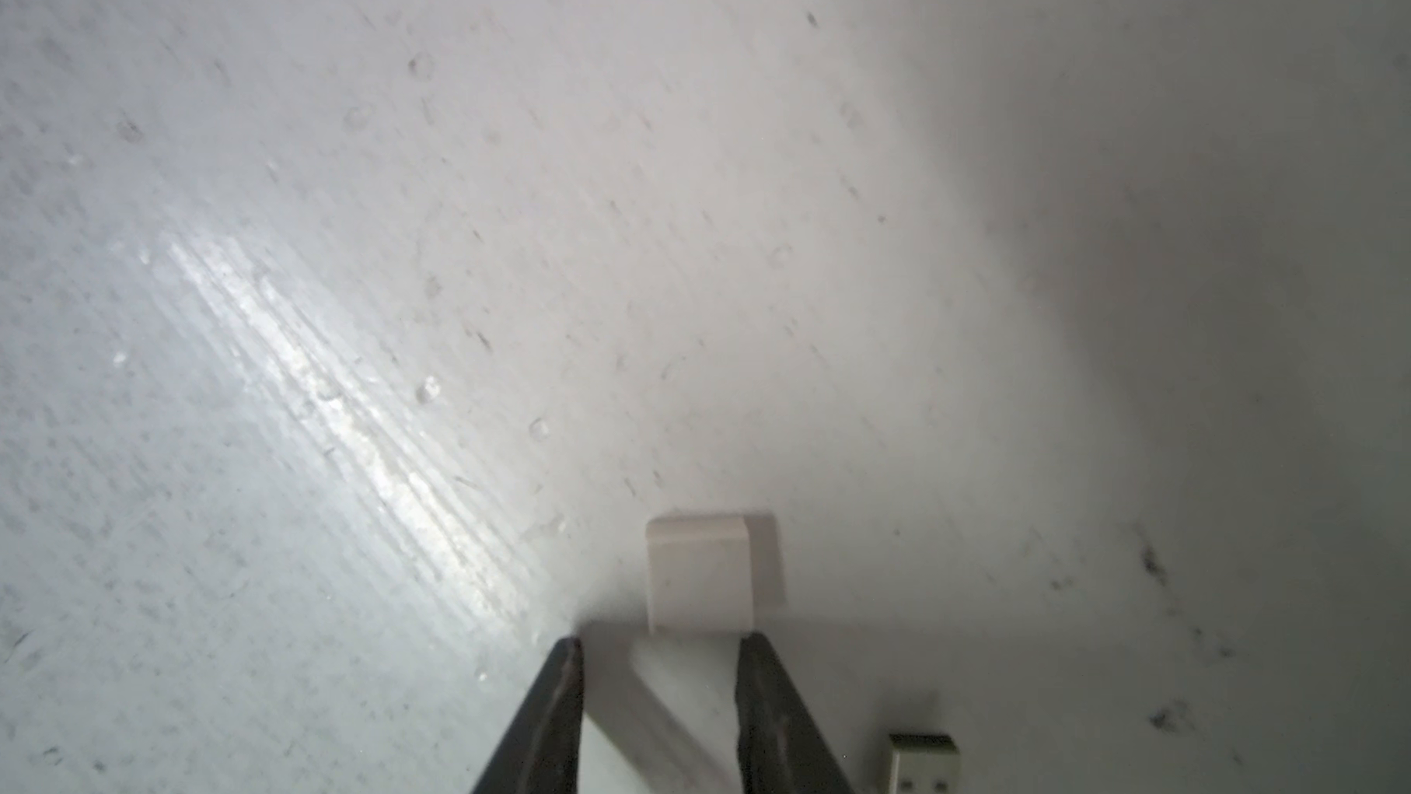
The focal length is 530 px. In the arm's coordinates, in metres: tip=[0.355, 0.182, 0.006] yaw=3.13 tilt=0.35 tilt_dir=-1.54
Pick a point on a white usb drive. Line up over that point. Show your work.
White usb drive: at (921, 773)
Going straight down, the gripper lands at: (663, 661)
Gap right in the image ≈ 0.046 m
Gap up in the image ≈ -0.016 m
Image right, in the arm's axes = (cos(yaw), sin(yaw)) = (cos(3.13), sin(3.13)) = (-1.000, 0.012)
Image up, in the arm's axes = (-sin(yaw), cos(yaw)) = (-0.012, -1.000)
Move = gap right × image right + gap up × image up = 0.046 × (-1.000, 0.012) + (-0.016) × (-0.012, -1.000) = (-0.046, 0.017) m
New position = tip + move = (0.355, 0.182) + (-0.046, 0.017) = (0.309, 0.199) m
Distance to move = √((-0.046)² + 0.017²) = 0.049 m
Lined up before the move (within 0.02 m)? 0.049 ≥ 0.02, so no
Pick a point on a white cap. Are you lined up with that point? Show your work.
White cap: at (698, 575)
Going straight down, the gripper lands at: (663, 661)
Gap right in the image ≈ 0.006 m
Gap up in the image ≈ 0.017 m
Image right, in the arm's axes = (cos(yaw), sin(yaw)) = (cos(3.13), sin(3.13)) = (-1.000, 0.012)
Image up, in the arm's axes = (-sin(yaw), cos(yaw)) = (-0.012, -1.000)
Move = gap right × image right + gap up × image up = 0.006 × (-1.000, 0.012) + 0.017 × (-0.012, -1.000) = (-0.006, -0.017) m
New position = tip + move = (0.355, 0.182) + (-0.006, -0.017) = (0.349, 0.165) m
Distance to move = √((-0.006)² + (-0.017)²) = 0.018 m
Lined up (within 0.02 m)? 0.018 < 0.02, so yes
